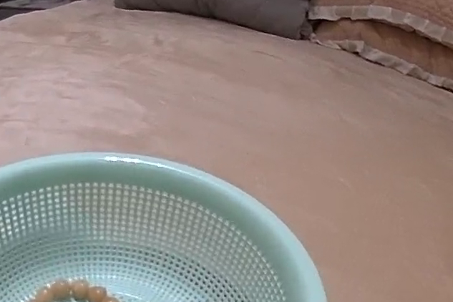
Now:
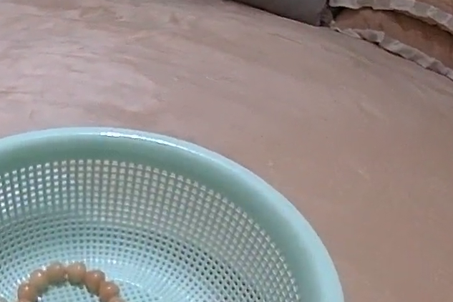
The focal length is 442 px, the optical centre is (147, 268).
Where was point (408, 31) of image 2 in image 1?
[387, 39]
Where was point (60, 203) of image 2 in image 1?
[61, 224]
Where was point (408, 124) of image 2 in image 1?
[389, 132]
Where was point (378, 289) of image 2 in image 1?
[362, 290]
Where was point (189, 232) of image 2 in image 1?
[182, 246]
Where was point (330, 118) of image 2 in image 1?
[312, 131]
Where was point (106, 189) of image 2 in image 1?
[104, 209]
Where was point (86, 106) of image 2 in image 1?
[78, 132]
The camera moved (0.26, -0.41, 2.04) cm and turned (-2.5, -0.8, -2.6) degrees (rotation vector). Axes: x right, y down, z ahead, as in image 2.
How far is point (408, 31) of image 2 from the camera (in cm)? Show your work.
In image 1: (387, 39)
Lens distortion: too large to triangulate
Depth by eye: about 91.8 cm
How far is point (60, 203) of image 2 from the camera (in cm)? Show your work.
In image 1: (61, 224)
Lens distortion: small
Without the rotation = (61, 224) rotated by (2.5, 0.8, 2.6) degrees = (69, 201)
Shift in x = 69 - 60 = 9 px, too small to triangulate
Depth by eye: about 25.9 cm
